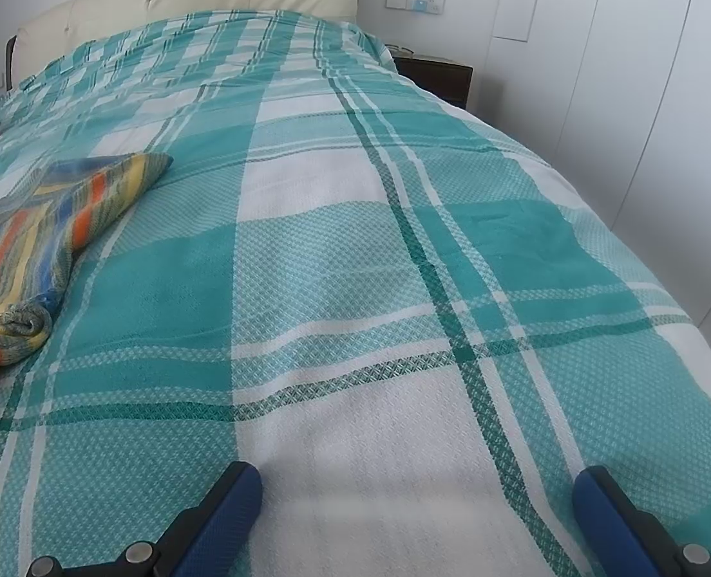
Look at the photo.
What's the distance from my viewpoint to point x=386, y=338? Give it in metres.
roughly 0.123 m
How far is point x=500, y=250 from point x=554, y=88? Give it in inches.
roughly 53.6 in
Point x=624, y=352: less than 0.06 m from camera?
no
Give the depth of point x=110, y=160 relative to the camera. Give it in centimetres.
roughly 26.2 cm
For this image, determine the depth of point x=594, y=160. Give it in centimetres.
roughly 98.4 cm
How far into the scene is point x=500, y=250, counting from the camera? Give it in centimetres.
roughly 16.5 cm
